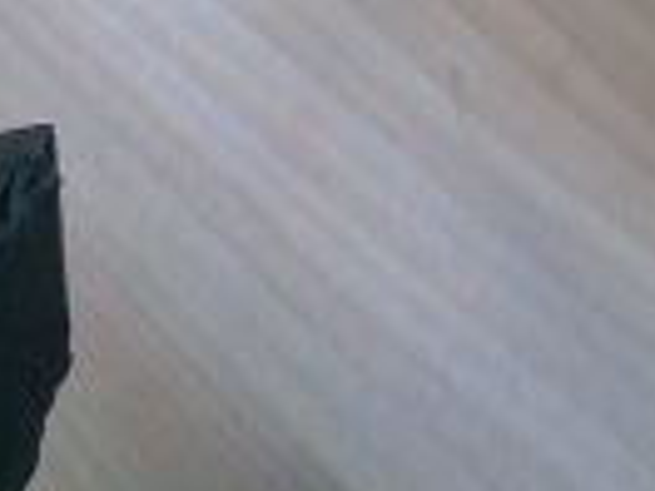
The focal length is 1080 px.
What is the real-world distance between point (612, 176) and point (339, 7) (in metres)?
0.053

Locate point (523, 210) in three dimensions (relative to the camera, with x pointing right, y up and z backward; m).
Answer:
(0.031, 0.006, -0.171)

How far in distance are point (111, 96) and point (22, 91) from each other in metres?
0.013

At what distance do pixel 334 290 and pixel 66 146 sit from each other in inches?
1.75

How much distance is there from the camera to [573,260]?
17.0 centimetres

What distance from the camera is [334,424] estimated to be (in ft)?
0.499

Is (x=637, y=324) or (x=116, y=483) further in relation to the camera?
(x=637, y=324)

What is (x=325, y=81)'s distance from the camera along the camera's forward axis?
0.171 meters

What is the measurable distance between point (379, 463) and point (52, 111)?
0.227 ft

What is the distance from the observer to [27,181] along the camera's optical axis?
0.088m

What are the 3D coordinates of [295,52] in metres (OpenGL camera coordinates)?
(-0.005, 0.031, -0.172)

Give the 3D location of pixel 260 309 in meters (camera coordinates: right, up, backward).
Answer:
(-0.010, -0.009, -0.155)

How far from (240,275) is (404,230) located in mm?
26

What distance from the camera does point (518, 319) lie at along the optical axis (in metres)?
0.164

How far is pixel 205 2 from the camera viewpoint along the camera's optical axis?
6.74 inches

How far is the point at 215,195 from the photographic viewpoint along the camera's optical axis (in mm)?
160

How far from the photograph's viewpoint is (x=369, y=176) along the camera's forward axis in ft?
0.548

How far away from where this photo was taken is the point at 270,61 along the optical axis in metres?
0.170
